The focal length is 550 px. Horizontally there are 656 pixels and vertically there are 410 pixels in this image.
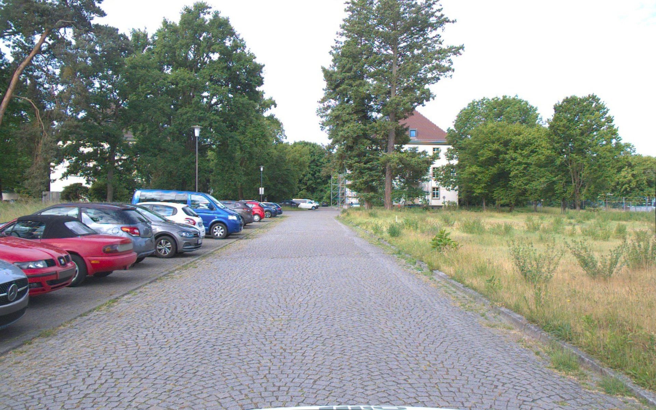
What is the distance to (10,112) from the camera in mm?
50772

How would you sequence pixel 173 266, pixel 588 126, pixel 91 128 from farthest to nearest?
pixel 91 128 > pixel 588 126 > pixel 173 266

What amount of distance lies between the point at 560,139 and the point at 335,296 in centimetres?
4957

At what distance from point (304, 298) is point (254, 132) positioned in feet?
215

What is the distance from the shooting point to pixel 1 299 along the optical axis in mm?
6108

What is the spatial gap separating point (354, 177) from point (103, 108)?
29.1m

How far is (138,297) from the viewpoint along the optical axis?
31.3ft

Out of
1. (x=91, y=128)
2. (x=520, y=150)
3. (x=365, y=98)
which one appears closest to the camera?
(x=91, y=128)

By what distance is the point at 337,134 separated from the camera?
6502cm

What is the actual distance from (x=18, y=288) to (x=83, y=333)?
89 centimetres

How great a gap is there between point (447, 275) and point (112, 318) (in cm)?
694

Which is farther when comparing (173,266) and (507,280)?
(173,266)

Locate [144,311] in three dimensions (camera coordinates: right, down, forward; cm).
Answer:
(-273, 150, 796)

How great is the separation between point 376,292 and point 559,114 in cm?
5136

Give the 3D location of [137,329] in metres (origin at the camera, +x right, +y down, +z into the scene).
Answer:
(-2.37, 1.47, 6.69)

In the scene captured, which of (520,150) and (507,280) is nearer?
(507,280)

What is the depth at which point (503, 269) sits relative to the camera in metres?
11.5

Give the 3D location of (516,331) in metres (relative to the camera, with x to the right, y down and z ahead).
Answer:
(2.37, 1.61, 7.17)

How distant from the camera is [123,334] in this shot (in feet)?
21.4

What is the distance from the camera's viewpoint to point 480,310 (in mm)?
8310

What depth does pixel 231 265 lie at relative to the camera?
1357 centimetres

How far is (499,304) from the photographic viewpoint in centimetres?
837

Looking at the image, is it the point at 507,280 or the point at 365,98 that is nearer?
the point at 507,280
